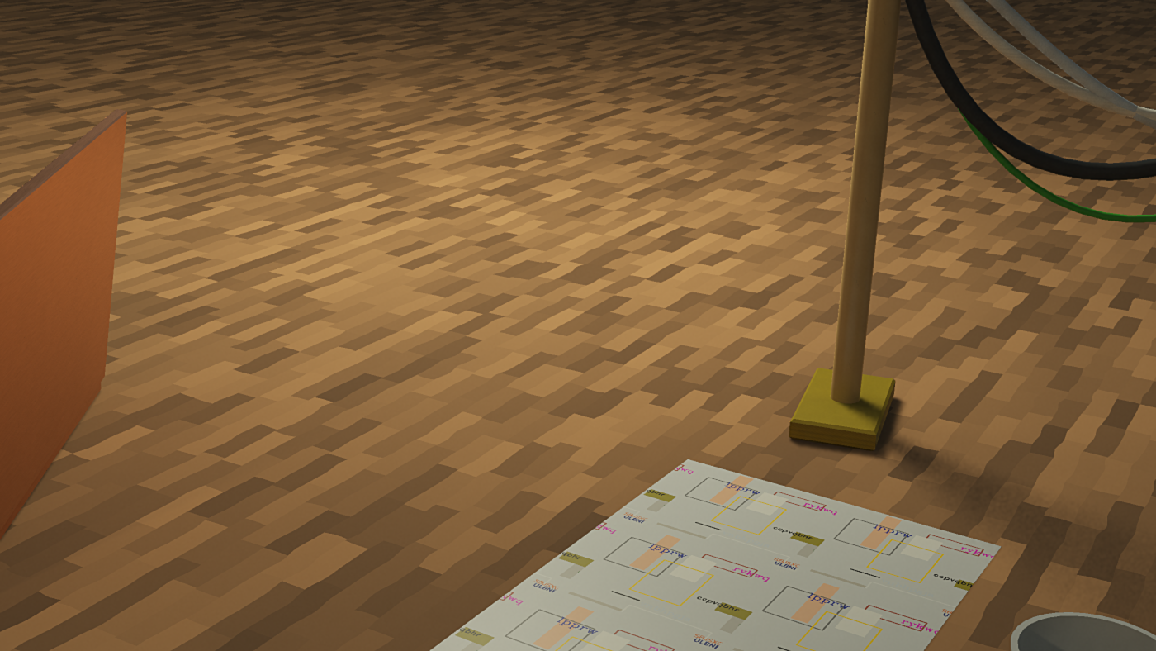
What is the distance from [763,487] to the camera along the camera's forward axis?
939 millimetres

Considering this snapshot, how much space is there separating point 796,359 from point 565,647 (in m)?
0.461

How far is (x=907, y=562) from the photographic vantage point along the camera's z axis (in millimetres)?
853

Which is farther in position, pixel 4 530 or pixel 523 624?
pixel 4 530

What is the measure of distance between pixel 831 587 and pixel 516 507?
200 mm

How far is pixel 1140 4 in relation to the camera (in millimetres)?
3411

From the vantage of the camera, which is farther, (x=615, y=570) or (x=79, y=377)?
(x=79, y=377)

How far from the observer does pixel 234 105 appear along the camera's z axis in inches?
79.27

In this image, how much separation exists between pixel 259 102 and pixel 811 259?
94.1 cm

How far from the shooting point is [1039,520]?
90.9cm

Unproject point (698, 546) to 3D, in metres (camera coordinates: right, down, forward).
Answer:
(0.071, 0.129, 0.863)

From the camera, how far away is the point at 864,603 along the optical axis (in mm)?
807

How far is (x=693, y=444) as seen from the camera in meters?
1.000

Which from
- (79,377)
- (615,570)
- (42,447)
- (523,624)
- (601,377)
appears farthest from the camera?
(601,377)

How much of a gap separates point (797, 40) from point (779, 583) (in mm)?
2043

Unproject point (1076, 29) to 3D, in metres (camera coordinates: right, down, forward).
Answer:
(1.010, -0.600, 2.985)

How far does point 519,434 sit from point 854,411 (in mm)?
233

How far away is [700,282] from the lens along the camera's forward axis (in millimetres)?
1338

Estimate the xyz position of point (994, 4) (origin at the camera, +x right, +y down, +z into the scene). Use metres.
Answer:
(0.263, -0.203, 0.930)

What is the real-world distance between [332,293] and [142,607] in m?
0.526

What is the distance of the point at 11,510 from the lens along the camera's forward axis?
0.855m

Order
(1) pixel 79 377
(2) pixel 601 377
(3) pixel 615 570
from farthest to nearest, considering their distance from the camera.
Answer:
(2) pixel 601 377, (1) pixel 79 377, (3) pixel 615 570

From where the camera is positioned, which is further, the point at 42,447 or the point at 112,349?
the point at 112,349
